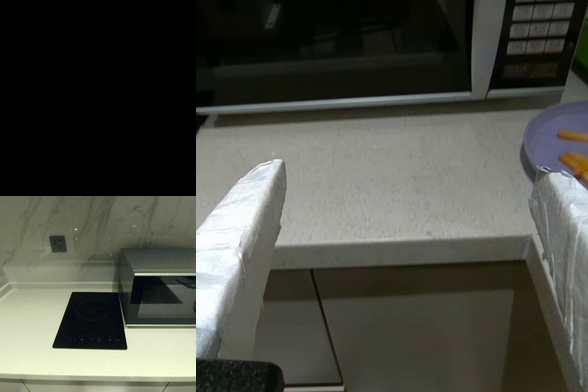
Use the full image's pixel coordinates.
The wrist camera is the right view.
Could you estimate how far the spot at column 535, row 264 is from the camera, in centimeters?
37 cm

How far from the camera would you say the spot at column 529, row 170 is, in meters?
0.42 m

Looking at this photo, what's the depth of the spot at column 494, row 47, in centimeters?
46 cm

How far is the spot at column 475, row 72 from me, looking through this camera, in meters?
0.47 m

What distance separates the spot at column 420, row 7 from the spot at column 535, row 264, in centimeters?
29 cm

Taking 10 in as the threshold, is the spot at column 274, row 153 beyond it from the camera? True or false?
true

